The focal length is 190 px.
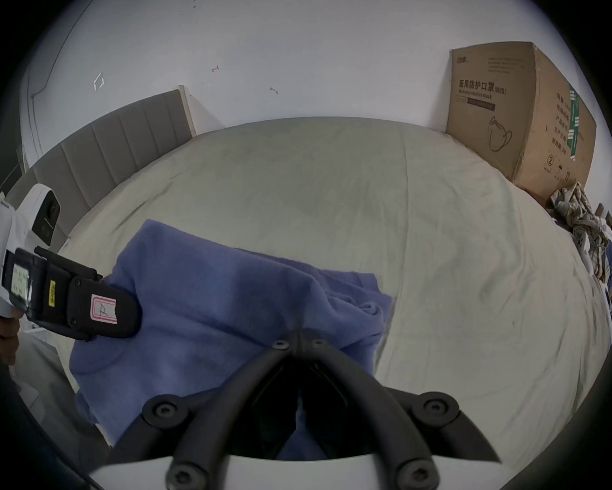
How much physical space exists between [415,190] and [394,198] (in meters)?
0.05

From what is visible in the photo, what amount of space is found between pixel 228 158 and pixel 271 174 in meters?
0.19

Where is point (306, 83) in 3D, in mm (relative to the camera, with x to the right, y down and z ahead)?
(5, -826, 743)

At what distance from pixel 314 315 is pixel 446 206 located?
24.6cm

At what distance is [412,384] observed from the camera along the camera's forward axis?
9.1cm

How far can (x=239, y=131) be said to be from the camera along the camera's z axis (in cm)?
72.8

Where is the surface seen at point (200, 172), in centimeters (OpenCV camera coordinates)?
(-24.0, -16.7, 37.3)

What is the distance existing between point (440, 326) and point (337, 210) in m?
0.17

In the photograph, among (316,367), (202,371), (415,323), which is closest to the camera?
(316,367)

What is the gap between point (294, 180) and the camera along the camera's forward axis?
0.29 m

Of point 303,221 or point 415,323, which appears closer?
point 415,323

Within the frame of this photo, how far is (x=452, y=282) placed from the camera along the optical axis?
140 mm

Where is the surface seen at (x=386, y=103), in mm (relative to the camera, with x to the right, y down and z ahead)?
(409, -719, 739)

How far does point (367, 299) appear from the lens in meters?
0.13

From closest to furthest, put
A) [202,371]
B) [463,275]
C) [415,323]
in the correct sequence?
[202,371] → [415,323] → [463,275]

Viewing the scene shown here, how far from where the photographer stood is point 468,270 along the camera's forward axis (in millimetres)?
146

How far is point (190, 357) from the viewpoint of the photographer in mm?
103

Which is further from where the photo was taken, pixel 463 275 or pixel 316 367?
pixel 463 275

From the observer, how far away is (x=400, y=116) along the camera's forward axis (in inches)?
30.28

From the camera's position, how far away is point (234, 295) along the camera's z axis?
0.388 feet

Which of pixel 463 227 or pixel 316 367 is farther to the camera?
pixel 463 227

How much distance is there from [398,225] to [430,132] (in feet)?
2.61

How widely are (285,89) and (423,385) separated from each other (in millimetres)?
1161
